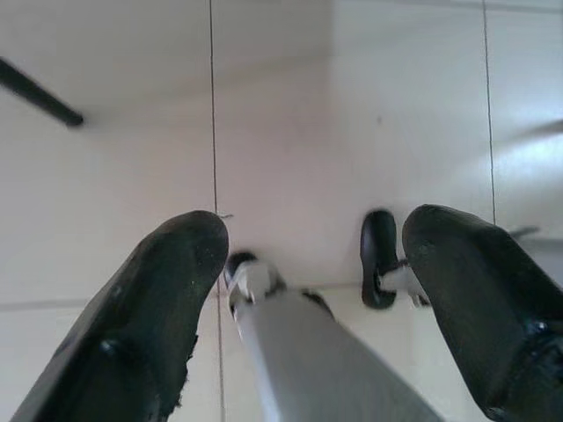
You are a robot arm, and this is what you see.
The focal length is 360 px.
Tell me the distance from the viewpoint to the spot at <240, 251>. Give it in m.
0.633 m

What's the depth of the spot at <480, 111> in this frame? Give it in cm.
70.7 cm

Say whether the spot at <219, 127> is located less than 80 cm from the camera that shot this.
yep

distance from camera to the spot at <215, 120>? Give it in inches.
24.9 in

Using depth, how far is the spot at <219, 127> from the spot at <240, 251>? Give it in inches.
8.8 in

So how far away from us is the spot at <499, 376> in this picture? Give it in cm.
6.5 cm

